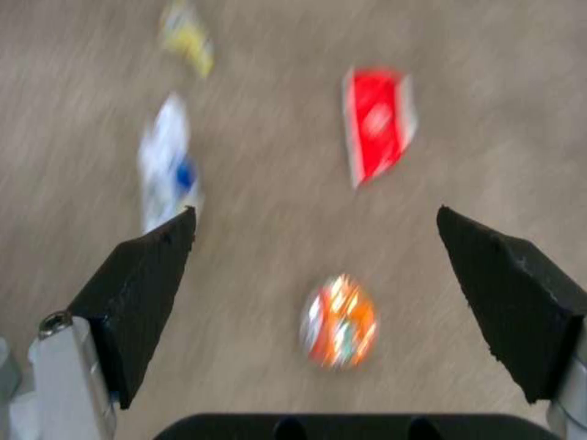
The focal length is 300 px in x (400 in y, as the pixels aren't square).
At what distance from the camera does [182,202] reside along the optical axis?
400mm

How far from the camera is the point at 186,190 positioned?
41.1 centimetres

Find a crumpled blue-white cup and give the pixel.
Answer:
(165, 162)

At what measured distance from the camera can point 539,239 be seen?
60.4 centimetres

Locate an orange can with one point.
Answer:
[339, 322]

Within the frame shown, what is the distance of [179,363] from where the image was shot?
407mm

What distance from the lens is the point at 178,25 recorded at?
1.632ft

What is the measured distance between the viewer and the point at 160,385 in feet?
1.30

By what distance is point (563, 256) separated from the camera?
1.989ft

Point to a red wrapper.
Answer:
(376, 121)
